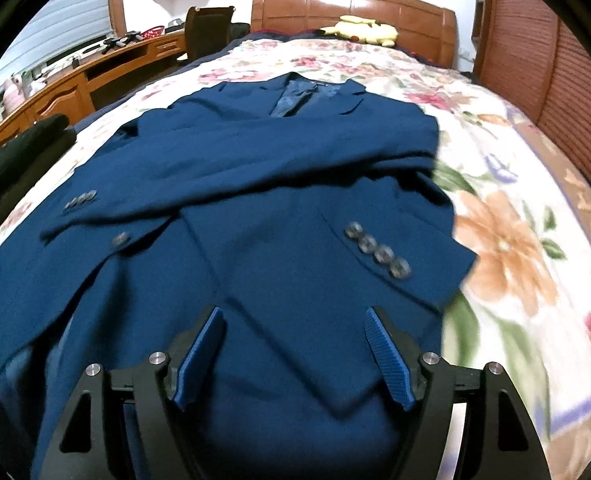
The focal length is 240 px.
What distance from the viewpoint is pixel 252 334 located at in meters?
0.11

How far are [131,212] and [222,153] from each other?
95 millimetres

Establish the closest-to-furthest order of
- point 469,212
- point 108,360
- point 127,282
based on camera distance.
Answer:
point 108,360 → point 127,282 → point 469,212

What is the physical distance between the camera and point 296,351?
100 mm

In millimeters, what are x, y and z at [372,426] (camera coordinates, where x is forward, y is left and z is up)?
(79, -33, -78)

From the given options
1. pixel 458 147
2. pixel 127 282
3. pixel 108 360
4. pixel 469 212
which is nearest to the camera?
pixel 108 360

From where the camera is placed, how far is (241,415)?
0.08m

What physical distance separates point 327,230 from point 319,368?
0.278 ft

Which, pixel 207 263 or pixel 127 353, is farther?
pixel 207 263

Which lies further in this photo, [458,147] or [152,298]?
[458,147]

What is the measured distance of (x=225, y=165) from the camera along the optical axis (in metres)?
0.20

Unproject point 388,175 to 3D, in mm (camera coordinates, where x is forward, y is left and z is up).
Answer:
(195, -78, 55)

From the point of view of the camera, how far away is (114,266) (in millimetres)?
125

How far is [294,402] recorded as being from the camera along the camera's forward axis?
0.09m

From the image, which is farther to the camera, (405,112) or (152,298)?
(405,112)

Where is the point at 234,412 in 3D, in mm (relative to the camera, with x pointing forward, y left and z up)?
(83, 25, -72)

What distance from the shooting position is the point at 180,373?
6.5cm

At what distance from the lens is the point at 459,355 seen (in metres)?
0.10

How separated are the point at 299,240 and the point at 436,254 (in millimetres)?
84

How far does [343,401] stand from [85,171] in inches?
13.26

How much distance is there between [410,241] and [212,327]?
0.12 m

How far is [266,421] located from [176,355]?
46 mm

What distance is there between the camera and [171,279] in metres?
0.13
